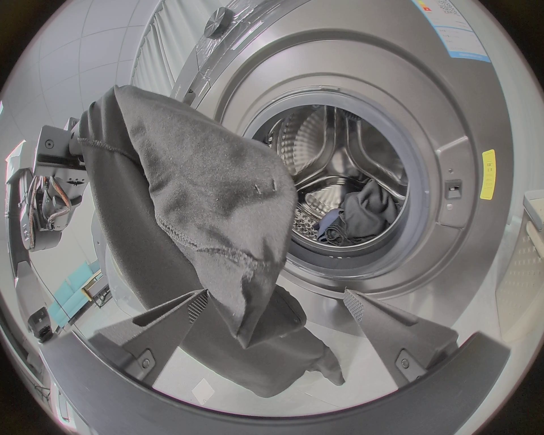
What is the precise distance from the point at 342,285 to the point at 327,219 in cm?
18.6

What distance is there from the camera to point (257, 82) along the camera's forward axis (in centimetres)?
16.4

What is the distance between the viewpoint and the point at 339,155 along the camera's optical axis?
1.320ft

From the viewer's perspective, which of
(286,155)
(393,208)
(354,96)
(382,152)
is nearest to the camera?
(354,96)

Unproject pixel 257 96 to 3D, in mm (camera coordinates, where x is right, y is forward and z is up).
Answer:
(-22, 178, 177)

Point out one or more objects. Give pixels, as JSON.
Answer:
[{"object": "dark grey garment", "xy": [204, 203]}]

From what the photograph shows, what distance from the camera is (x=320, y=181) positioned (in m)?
0.50

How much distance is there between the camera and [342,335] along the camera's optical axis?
1.219ft

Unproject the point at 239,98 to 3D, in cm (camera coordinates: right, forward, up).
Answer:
(-5.3, 19.3, 19.0)

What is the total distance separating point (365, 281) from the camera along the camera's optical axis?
0.23m

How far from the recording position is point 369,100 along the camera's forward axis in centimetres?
11.0

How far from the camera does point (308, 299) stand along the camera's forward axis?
0.37m

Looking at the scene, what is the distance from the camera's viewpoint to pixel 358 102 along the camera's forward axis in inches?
4.58

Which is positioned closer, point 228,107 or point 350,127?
point 228,107

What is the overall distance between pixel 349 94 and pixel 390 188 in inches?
14.41

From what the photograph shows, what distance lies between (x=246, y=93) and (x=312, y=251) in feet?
1.16

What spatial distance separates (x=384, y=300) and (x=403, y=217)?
16.2cm

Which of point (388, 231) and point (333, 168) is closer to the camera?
point (388, 231)
